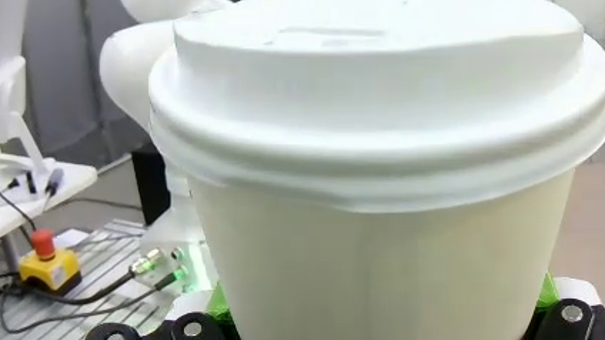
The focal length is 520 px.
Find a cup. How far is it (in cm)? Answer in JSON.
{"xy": [377, 137], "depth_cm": 6.4}
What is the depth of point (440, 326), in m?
0.078
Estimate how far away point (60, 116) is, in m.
3.416
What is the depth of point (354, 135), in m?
0.065
